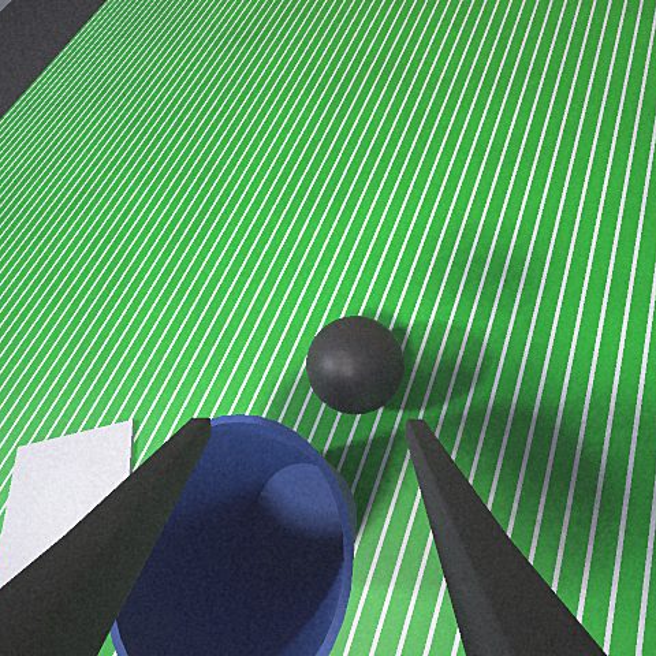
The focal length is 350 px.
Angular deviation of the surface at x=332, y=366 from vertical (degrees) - 66 deg
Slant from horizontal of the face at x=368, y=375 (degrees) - 36 deg
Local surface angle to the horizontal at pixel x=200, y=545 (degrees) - 81 deg
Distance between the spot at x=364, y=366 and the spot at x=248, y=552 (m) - 0.120 m
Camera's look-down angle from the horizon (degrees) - 64 deg
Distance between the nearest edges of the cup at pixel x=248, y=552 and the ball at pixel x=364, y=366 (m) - 0.025 m
